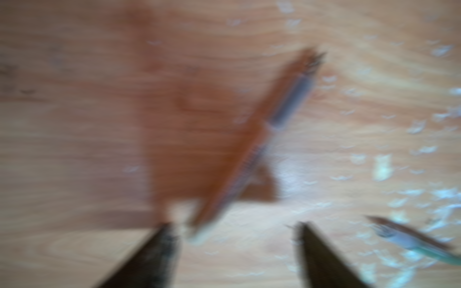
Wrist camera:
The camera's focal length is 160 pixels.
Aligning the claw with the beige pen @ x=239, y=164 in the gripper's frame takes 0.00 m right and 0.03 m up.
